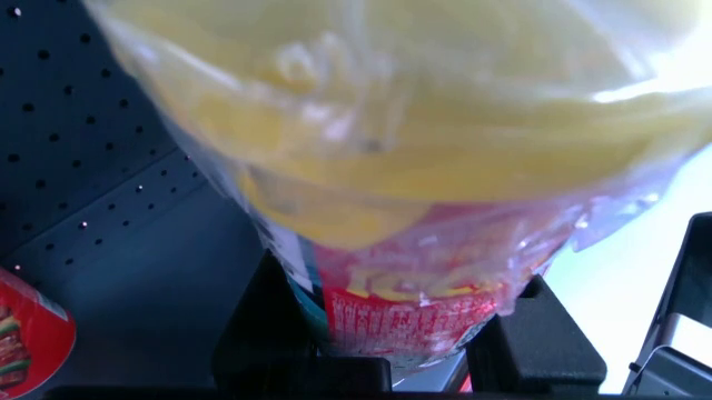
What is the distance between the camera and pixel (134, 219)? No need to be exact.

0.31 metres

What's the depth of pixel (666, 249) in this frame? No need to be exact.

0.52 metres

Distance between pixel (134, 219) and pixel (21, 325) please
No need to be exact.

0.11 metres

Give me the range from the camera to pixel (106, 279). No need to be exact.

0.30 metres

What's nearer the camera in this picture, pixel (21, 325) or pixel (193, 361)?

pixel (21, 325)

